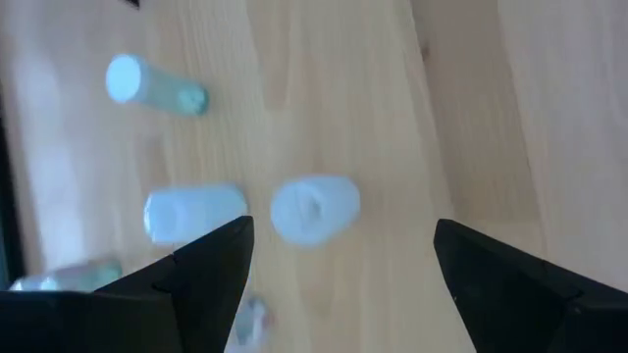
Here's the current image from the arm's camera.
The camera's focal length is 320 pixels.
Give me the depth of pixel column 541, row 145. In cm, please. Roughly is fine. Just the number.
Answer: 20
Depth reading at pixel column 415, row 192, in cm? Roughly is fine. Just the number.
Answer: 19
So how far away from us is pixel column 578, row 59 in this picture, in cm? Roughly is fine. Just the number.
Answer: 20
